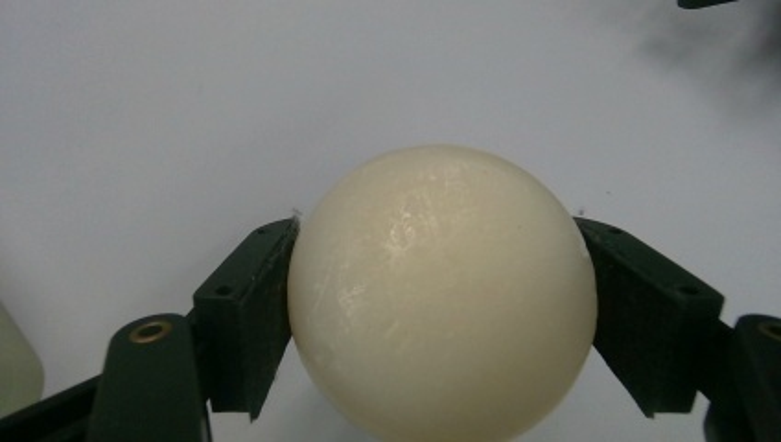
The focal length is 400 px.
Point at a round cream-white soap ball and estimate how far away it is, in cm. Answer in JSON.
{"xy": [442, 291], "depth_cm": 7.2}
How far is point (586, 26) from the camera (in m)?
0.246
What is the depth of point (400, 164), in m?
0.085
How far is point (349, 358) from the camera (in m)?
0.072
